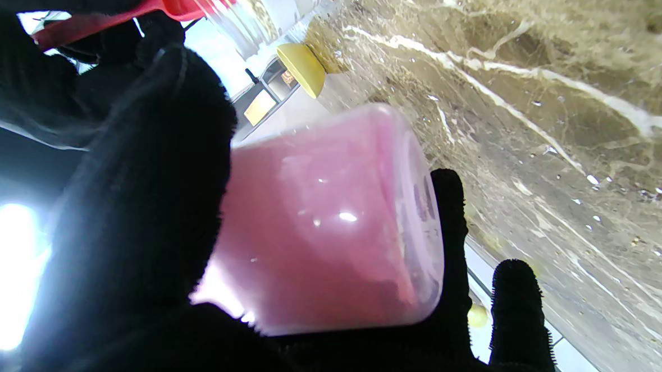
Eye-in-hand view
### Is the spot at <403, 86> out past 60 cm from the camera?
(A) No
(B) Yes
(A)

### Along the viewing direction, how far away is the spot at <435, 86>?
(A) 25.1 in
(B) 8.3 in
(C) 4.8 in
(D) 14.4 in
(B)

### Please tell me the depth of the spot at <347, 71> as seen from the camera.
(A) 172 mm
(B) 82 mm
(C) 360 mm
(C)

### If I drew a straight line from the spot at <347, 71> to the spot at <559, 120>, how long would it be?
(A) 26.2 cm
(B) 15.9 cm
(A)

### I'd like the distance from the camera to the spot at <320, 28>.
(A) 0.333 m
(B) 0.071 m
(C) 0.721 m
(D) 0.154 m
(A)

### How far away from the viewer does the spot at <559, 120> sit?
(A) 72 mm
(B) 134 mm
(B)

